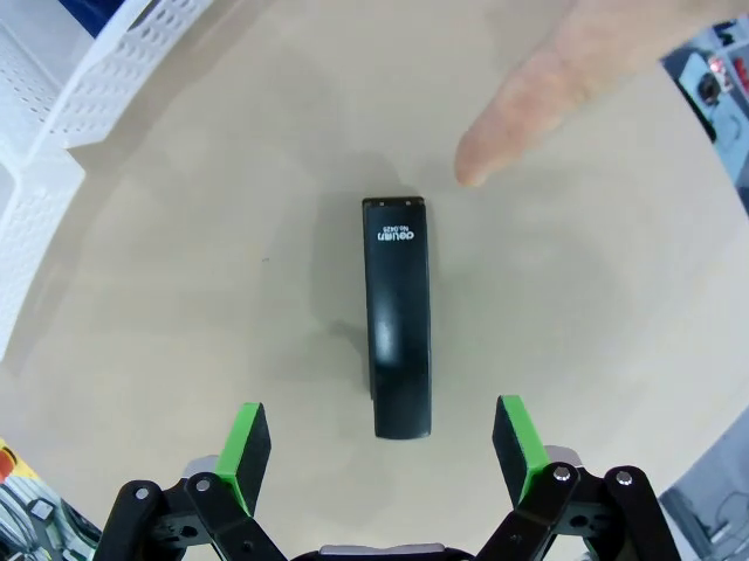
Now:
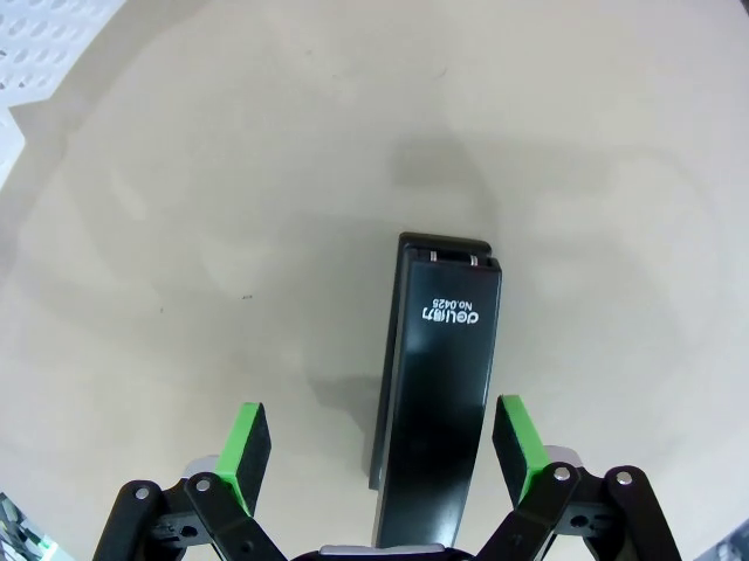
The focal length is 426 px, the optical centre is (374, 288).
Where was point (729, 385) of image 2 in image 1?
[658, 287]
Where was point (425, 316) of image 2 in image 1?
[379, 238]
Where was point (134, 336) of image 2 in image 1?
[182, 307]
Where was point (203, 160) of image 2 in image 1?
[225, 171]
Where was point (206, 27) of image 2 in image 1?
[216, 82]
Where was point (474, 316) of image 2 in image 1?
[410, 234]
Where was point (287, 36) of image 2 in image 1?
[271, 82]
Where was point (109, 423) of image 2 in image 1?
[162, 389]
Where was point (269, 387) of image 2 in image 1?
[287, 328]
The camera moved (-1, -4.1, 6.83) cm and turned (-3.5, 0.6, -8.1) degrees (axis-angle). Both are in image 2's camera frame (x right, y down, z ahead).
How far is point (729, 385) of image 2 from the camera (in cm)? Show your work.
Same point in image 1: (658, 287)
Lens distortion: too large to triangulate
Estimated depth ~ 16.6 cm
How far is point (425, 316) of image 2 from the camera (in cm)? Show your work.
Same point in image 1: (379, 238)
Lens distortion: small
Without the rotation = (379, 238) rotated by (3.5, -0.6, 8.1) degrees = (383, 212)
Shift in y = 212 - 316 = -104 px
Pixels from centre = 212 - 288 = -76 px
Depth = (focal length * move down - pixels from centre * move ahead) / shift = (426 * (-4.1) - (-76) * 6.83) / (-104) = (-1746.6 - (-519.08)) / (-104) = -1227.52 / (-104) = 11.8 cm
